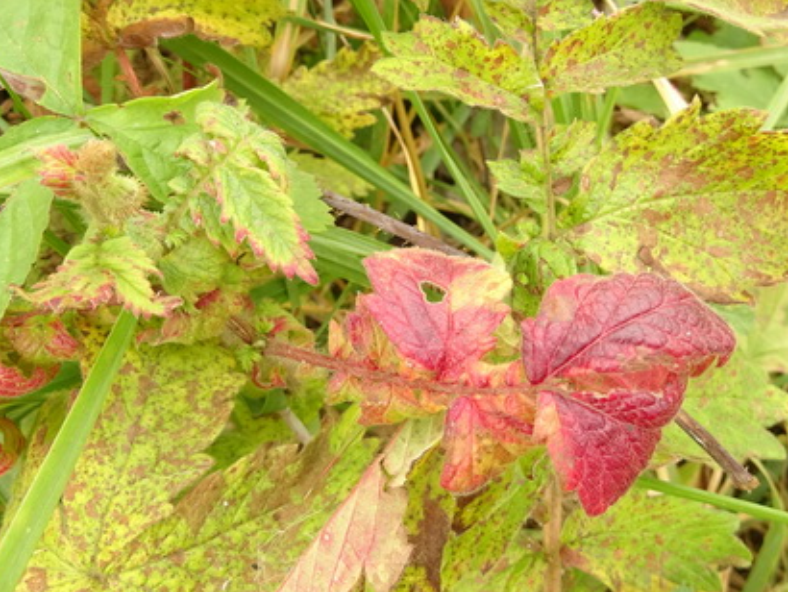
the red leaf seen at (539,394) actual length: 5.2 centimeters
